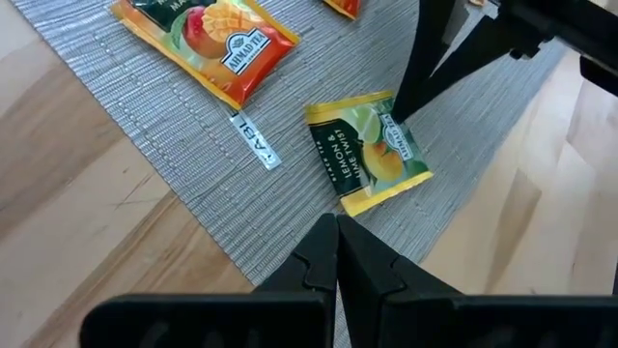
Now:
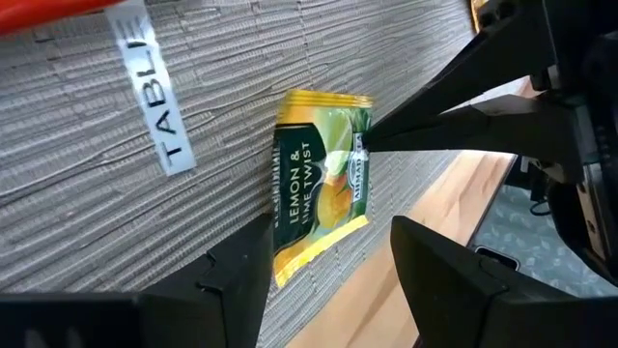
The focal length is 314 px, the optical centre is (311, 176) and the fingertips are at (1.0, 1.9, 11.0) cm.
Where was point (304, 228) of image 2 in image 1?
[361, 180]
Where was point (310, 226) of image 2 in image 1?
[367, 180]
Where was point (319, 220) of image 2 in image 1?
[375, 176]
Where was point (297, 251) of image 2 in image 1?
[362, 197]
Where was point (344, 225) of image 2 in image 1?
[408, 179]
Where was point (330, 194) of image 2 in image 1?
[375, 156]
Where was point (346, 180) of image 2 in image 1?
[386, 145]
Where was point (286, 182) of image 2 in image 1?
[331, 153]
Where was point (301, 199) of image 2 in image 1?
[348, 162]
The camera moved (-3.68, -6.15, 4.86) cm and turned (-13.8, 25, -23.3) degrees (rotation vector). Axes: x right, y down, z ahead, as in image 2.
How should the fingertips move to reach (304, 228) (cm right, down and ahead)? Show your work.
Same point in image 1: (361, 180)
Lens distortion: small
Corrected for the turn = (361, 180) rotated by (13.8, -25, 23.3) degrees = (234, 95)
Disparity in y = 95 - 228 = -133 px
Pixels from centre = 95 - 176 = -81 px
Depth = (focal length * move down - pixels from centre * move ahead) / disparity = (314 * (-6.15) - (-81) * 4.86) / (-133) = (-1931.1 - (-393.66)) / (-133) = -1537.44 / (-133) = 11.6 cm
Right of the camera = (x - centre x) * depth / focal length = (304 - 311) * 11.6 / 314 = -0.3 cm
Down from the camera = (y - centre y) * depth / focal length = (228 - 176) * 11.6 / 314 = 1.9 cm
From the fingertips = (right, down, depth) - fingertips = (-0.3, 1.9, 11.6) - (1.0, 1.9, 11.0) = (-1.3, 0.0, 0.6) cm
Between the fingers? maybe
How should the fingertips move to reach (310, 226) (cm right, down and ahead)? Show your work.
Same point in image 1: (367, 180)
Lens distortion: small
Corrected for the turn = (367, 180) rotated by (13.8, -25, 23.3) degrees = (240, 98)
Disparity in y = 98 - 226 = -128 px
Pixels from centre = 98 - 176 = -78 px
Depth = (focal length * move down - pixels from centre * move ahead) / disparity = (314 * (-6.15) - (-78) * 4.86) / (-128) = (-1931.1 - (-379.08)) / (-128) = -1552.02 / (-128) = 12.1 cm
Right of the camera = (x - centre x) * depth / focal length = (310 - 311) * 12.1 / 314 = 0.0 cm
Down from the camera = (y - centre y) * depth / focal length = (226 - 176) * 12.1 / 314 = 1.9 cm
From the fingertips = (right, down, depth) - fingertips = (0.0, 1.9, 12.1) - (1.0, 1.9, 11.0) = (-1.0, 0.0, 1.1) cm
Between the fingers? maybe
